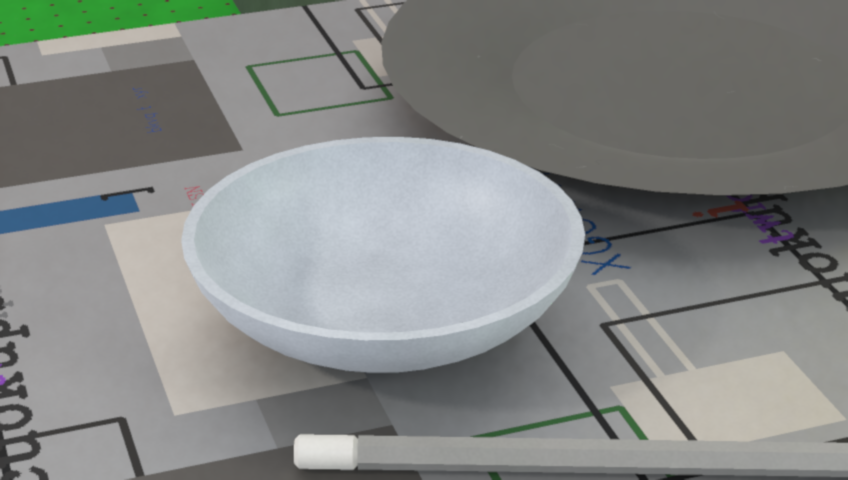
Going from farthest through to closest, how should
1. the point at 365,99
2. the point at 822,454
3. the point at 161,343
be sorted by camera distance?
1. the point at 365,99
2. the point at 161,343
3. the point at 822,454

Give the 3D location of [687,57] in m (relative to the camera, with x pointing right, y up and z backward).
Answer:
(0.083, 0.058, -0.555)

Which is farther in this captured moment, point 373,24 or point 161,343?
point 373,24

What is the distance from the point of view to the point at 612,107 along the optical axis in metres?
0.524

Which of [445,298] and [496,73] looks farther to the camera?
[496,73]

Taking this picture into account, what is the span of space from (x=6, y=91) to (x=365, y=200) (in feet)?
0.477

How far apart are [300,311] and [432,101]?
10.2 cm

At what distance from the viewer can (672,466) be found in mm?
375

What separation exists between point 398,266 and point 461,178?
30 millimetres

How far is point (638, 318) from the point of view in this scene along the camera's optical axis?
1.418 ft

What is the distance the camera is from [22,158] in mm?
506

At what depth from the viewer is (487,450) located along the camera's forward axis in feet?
1.234

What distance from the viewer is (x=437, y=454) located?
0.377 m

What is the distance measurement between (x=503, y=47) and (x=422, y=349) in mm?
193

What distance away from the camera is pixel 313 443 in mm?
377

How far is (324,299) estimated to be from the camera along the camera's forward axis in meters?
0.433

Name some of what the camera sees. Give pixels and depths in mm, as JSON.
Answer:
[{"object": "bowl", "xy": [383, 251], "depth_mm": 452}]

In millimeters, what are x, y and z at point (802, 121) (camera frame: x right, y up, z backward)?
(111, 35, -516)
